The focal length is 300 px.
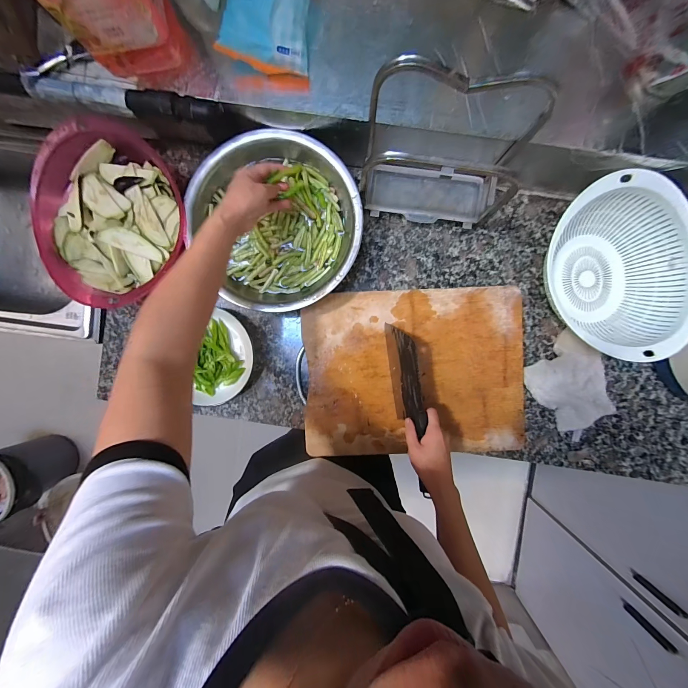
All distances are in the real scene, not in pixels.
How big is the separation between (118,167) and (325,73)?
35.6cm

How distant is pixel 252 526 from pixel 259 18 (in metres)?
0.57

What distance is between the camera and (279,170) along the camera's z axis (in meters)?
0.43

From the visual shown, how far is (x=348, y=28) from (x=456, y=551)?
718mm

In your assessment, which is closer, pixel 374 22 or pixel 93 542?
pixel 93 542

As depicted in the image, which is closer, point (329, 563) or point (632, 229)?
point (329, 563)

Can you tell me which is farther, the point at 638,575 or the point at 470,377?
the point at 638,575

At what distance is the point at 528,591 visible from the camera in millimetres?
1150

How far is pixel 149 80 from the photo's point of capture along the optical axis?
42.0 centimetres

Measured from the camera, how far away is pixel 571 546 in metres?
1.00

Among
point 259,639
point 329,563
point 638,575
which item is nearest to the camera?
point 259,639

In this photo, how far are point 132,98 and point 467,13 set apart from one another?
1.521 feet

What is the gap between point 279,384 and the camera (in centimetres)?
55.8

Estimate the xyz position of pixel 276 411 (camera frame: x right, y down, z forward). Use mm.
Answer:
(-125, 126, 559)

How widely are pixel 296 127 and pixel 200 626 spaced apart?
568mm

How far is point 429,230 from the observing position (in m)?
0.54

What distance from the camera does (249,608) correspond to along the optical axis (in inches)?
7.05

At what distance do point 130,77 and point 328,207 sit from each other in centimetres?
31.9

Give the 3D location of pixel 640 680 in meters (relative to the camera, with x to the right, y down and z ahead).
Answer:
(0.761, 0.865, 0.769)

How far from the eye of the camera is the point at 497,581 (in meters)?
1.29

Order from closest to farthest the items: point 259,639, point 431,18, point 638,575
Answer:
1. point 259,639
2. point 431,18
3. point 638,575

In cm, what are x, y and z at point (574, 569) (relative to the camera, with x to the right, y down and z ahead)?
(74.8, 73.4, 97.5)

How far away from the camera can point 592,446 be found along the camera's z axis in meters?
0.55
